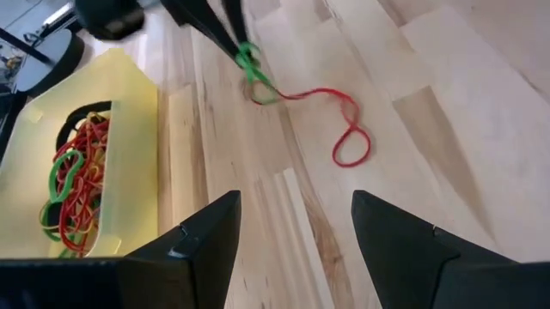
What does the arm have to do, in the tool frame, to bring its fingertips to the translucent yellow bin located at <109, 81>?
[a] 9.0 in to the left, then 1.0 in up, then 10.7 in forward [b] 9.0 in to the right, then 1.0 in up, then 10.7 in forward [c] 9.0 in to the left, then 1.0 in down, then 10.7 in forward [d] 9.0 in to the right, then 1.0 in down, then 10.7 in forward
a
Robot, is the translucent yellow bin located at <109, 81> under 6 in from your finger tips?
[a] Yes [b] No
b
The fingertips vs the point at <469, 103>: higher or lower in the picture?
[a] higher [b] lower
b
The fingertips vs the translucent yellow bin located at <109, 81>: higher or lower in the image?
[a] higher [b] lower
b
